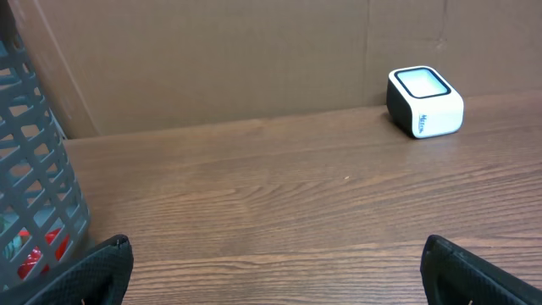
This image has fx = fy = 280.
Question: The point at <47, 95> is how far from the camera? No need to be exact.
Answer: 64 centimetres.

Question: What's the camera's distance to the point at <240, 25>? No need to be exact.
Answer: 55 centimetres.

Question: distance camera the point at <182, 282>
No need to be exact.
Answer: 28 centimetres.

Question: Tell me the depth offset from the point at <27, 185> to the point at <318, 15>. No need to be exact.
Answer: 30 centimetres.

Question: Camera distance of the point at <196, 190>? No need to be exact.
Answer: 42 centimetres.

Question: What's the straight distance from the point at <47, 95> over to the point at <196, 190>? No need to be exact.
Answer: 51 centimetres.

